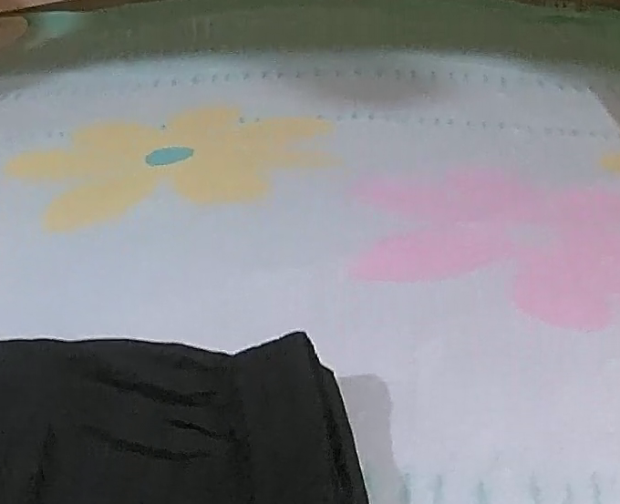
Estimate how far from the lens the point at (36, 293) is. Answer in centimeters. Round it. Approximately 46 centimetres.
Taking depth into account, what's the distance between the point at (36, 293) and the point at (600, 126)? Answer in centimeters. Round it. Approximately 58 centimetres.
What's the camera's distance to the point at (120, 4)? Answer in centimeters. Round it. Approximately 112 centimetres.
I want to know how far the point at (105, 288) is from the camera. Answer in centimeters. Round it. Approximately 46 centimetres.
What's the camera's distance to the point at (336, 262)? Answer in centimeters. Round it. Approximately 47 centimetres.
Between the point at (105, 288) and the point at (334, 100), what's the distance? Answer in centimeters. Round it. Approximately 37 centimetres.
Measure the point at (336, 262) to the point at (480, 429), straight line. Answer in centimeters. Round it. Approximately 17 centimetres.
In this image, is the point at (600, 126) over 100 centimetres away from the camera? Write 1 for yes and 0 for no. 0
